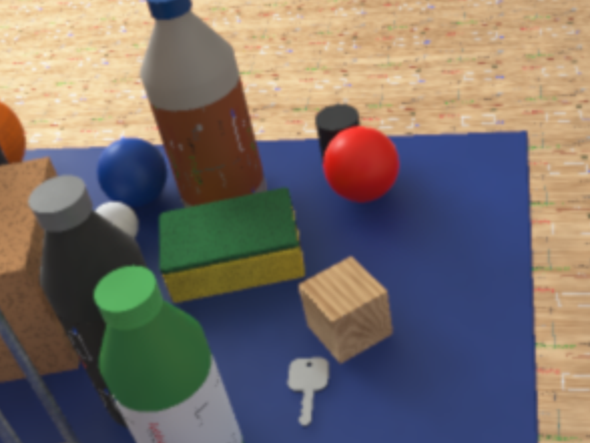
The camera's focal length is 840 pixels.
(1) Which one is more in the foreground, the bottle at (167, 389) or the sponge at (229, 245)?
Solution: The bottle
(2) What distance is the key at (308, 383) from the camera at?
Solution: Approx. 521 mm
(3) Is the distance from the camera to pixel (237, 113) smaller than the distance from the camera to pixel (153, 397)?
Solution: No
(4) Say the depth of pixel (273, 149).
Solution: Approx. 720 mm
